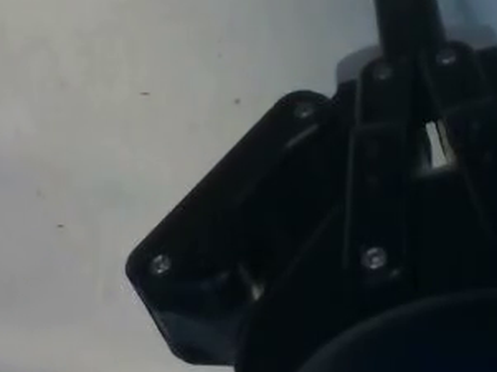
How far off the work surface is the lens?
52.2 centimetres
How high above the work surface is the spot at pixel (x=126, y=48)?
0.0 centimetres
